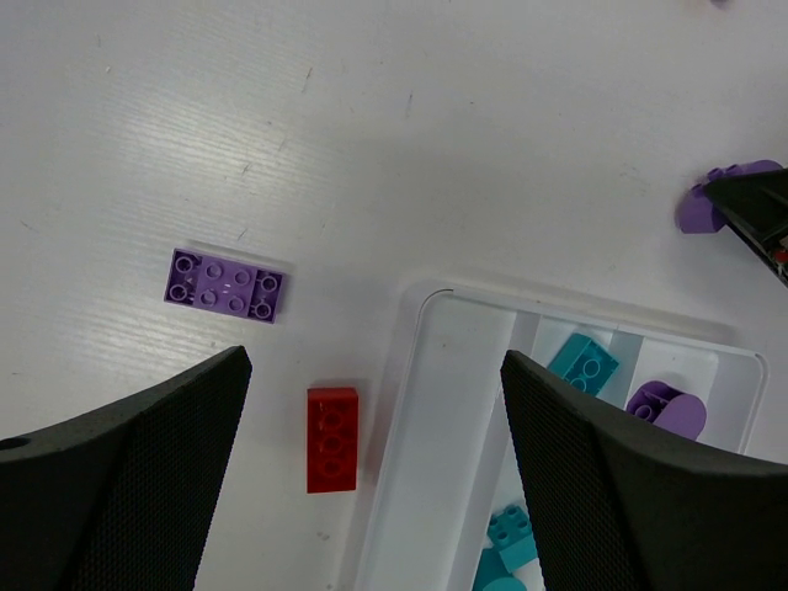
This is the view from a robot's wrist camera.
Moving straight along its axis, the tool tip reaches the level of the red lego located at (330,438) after 4.4 centimetres.
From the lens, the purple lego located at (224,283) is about 28.0 centimetres away.
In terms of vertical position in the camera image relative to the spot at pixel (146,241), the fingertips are further down.
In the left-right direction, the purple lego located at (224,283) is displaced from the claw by 9.3 centimetres to the left.
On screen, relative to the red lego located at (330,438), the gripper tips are higher.
